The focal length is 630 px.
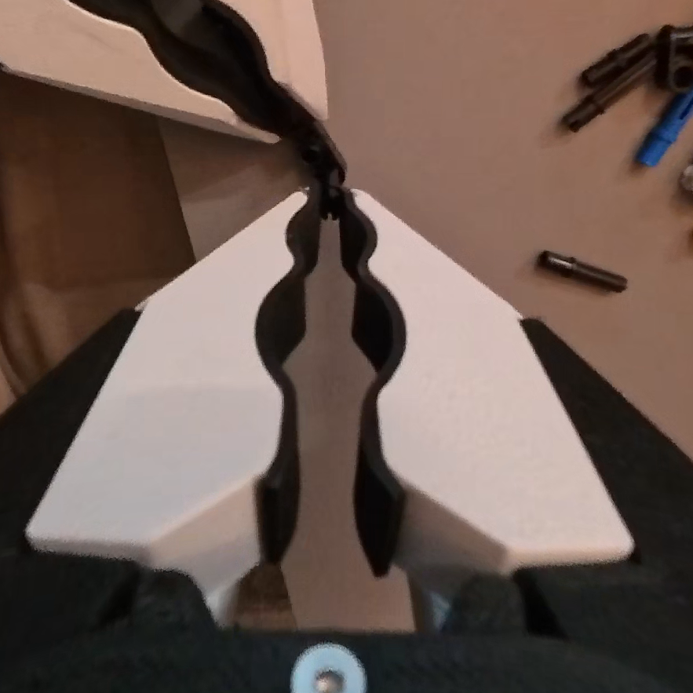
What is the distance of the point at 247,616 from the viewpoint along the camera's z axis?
13.14 inches

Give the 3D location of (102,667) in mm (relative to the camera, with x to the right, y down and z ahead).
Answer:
(-20, 25, 55)

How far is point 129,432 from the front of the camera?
0.255ft

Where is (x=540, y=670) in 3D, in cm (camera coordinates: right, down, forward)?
(1.5, 2.5, 5.6)

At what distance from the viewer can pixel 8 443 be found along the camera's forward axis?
7.6 cm

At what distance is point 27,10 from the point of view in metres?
0.10

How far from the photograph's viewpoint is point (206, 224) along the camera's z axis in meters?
0.17

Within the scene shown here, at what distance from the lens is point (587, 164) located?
15.8 cm

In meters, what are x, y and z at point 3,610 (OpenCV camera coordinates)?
(-0.032, 0.023, 0.062)

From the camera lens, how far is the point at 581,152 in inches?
6.17

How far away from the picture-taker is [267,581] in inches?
12.46

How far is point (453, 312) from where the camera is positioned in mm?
95
